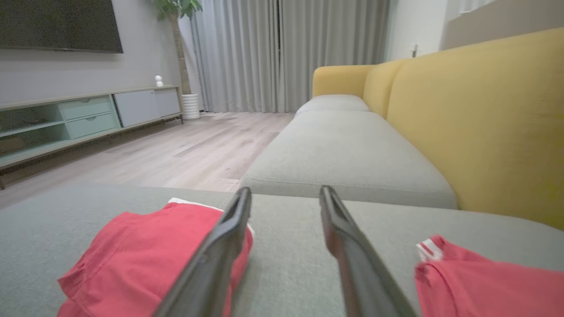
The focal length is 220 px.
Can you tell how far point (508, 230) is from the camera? The camera is 31.4 cm from point (508, 230).
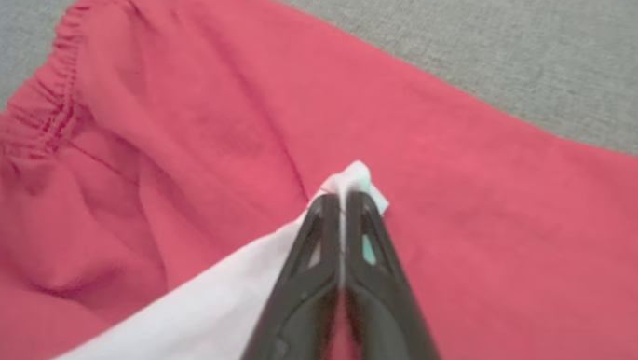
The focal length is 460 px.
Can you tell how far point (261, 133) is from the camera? The camera is 12.2 cm from point (261, 133).
